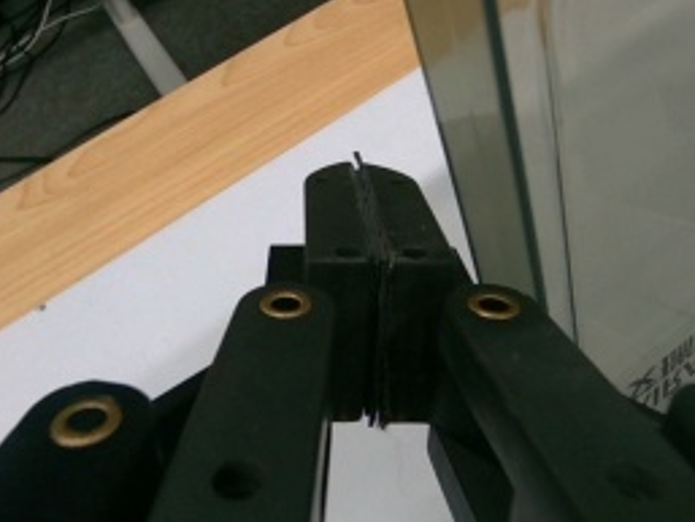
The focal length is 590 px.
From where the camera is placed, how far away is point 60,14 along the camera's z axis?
5.083 feet

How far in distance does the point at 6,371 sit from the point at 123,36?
141.6 centimetres

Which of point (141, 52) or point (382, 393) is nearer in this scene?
point (382, 393)

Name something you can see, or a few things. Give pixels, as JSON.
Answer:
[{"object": "lid", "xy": [690, 117]}]

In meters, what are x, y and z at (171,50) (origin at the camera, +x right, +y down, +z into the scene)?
(-0.426, -0.511, 1.381)

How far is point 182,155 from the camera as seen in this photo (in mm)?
285

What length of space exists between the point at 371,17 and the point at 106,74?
1.259 meters

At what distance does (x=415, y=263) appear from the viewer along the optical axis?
0.282ft

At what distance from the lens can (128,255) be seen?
0.233 m

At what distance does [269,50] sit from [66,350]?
7.52 inches

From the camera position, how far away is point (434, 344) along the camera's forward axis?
0.090 m

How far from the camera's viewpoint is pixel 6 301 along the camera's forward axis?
0.255m

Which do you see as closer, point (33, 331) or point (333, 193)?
point (333, 193)

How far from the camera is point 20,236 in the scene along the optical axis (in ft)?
0.898

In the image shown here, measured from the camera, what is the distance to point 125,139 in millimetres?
298

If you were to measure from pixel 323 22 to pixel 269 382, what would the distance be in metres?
0.296

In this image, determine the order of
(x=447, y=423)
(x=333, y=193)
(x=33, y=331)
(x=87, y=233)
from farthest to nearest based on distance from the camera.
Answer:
1. (x=87, y=233)
2. (x=33, y=331)
3. (x=333, y=193)
4. (x=447, y=423)

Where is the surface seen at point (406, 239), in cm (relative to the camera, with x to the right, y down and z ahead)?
(0.9, -0.3, 9.3)
